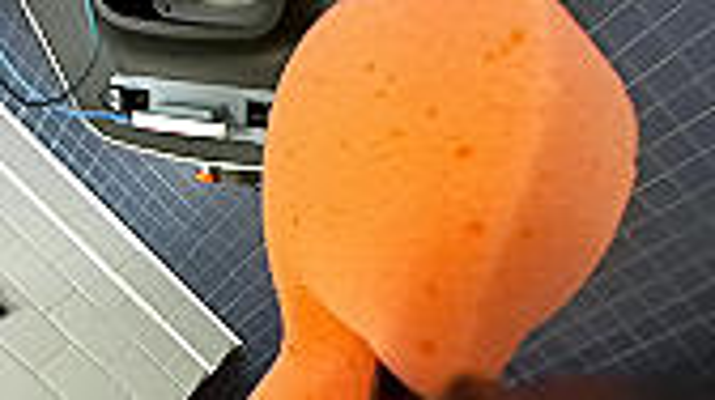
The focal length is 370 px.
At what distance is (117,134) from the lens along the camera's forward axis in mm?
431

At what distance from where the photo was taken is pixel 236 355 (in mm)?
994

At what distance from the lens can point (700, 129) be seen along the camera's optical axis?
0.589 meters

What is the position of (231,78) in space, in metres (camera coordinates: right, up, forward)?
(-0.120, 0.130, 0.387)

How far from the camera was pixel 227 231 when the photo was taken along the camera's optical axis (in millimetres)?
853

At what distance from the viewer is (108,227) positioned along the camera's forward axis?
928mm

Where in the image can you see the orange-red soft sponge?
[449,185]

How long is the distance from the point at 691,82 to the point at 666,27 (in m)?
0.096

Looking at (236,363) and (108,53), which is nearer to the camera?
(108,53)

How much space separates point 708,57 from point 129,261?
3.944ft

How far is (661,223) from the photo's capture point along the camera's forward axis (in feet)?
2.138

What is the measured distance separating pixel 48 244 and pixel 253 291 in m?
0.481

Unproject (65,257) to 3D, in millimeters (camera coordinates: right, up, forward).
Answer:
(-659, -127, 865)

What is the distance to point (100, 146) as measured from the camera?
2.766 feet

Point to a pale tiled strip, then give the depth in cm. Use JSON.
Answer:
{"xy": [74, 312], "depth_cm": 83.4}

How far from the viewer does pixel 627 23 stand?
0.556 m

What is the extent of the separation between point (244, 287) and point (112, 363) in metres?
0.330

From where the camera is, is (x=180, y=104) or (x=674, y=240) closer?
(x=180, y=104)

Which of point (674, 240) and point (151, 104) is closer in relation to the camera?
point (151, 104)
